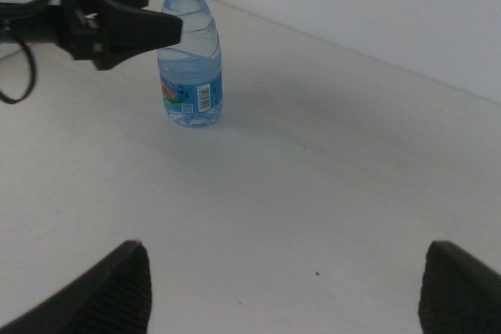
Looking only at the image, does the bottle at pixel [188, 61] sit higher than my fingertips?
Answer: Yep
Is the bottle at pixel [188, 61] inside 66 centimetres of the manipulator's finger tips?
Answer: Yep
